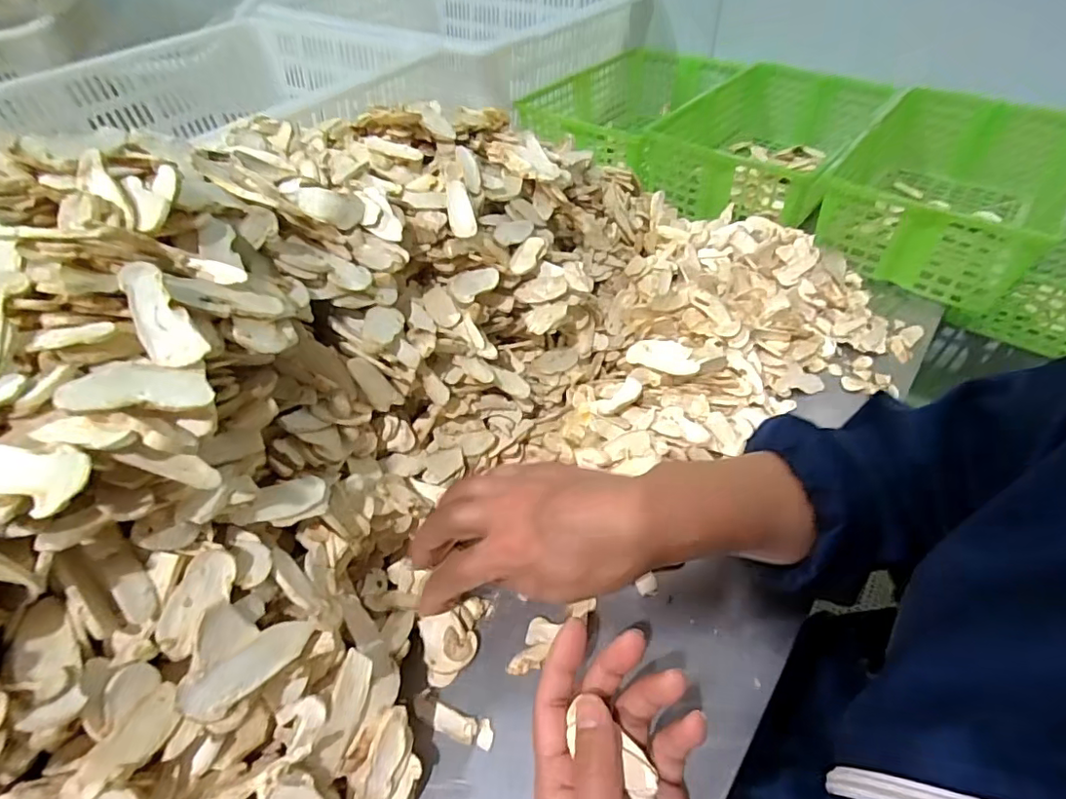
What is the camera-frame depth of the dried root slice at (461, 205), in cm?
41.3
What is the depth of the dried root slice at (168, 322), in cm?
23.5
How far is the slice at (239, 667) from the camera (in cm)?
25.0
